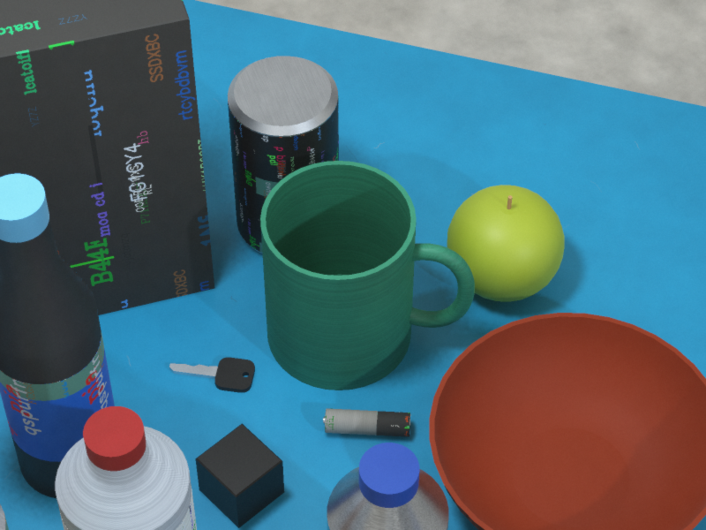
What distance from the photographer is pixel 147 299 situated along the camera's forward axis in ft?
3.720

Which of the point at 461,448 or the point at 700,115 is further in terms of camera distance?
the point at 700,115

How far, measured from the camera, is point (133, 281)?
111.7cm

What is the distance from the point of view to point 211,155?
47.90 inches

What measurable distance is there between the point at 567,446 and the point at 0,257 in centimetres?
35.8

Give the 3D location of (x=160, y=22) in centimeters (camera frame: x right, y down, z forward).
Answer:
(-10.2, -12.8, 96.2)

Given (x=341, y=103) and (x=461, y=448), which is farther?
(x=341, y=103)

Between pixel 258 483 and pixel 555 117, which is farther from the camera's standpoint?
pixel 555 117

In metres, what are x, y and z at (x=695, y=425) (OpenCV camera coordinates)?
(0.197, 0.092, 1.046)

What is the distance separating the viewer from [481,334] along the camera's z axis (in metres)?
1.124

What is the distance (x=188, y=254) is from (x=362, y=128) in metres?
0.182

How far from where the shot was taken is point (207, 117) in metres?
1.238

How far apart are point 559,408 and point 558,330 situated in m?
0.047

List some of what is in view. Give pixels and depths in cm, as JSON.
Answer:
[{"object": "battery", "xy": [367, 422], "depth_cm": 106.7}, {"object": "bowl", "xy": [572, 428], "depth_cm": 107.6}]

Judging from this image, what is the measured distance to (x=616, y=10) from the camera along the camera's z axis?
2.360 m

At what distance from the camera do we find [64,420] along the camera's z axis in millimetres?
989

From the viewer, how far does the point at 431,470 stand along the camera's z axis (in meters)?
1.062

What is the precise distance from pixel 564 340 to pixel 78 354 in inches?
11.64
